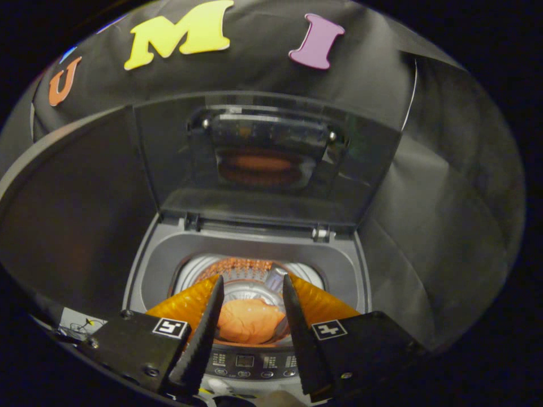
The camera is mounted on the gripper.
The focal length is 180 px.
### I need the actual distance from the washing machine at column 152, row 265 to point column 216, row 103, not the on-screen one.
283 millimeters

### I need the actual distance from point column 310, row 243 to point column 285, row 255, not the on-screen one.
56 millimeters

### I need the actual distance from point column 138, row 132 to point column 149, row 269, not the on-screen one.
234 millimeters

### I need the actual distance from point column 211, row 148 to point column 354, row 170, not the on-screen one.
195 millimeters

